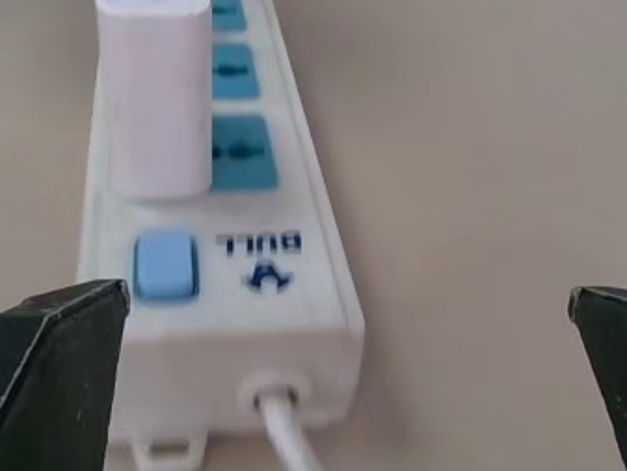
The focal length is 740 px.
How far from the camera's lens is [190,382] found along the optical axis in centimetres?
15.2

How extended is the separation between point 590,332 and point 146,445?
0.102 metres

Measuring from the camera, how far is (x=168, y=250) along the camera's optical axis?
15.8 centimetres

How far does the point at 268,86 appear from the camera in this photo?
226mm

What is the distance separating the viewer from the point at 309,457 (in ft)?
0.494

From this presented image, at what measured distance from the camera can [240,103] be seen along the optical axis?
0.711 feet

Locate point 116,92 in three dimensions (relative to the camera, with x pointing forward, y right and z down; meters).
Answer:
(0.151, -0.041, -0.030)

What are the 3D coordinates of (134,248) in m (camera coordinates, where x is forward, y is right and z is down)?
(0.162, -0.040, 0.003)

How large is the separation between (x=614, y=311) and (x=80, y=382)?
0.066 metres

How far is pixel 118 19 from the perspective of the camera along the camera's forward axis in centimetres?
14.2

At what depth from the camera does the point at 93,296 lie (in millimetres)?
88

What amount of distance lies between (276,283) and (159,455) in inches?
1.86

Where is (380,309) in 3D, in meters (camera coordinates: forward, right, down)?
(0.208, 0.019, 0.021)

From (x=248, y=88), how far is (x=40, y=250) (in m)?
0.078

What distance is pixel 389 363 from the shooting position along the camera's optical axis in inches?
7.61

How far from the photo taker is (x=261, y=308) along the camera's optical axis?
15.3 centimetres

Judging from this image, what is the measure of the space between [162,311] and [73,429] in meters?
0.071
